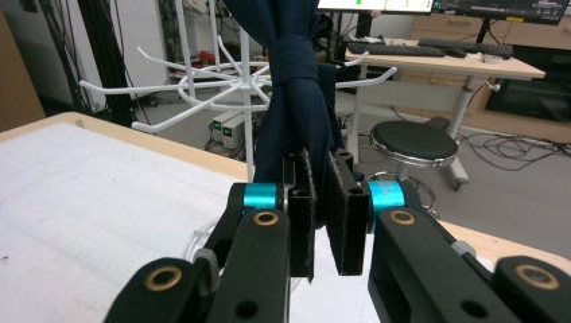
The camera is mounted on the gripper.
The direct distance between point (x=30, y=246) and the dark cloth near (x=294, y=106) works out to 0.39 meters.
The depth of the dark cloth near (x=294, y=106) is 0.10 meters.
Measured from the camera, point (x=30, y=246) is 0.33 meters away.
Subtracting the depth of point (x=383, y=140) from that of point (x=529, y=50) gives 0.75 meters.
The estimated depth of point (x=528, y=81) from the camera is 1.86 meters.
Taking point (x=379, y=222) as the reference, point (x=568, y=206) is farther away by 1.33 meters.
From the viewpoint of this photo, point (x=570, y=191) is 1.51 meters away.
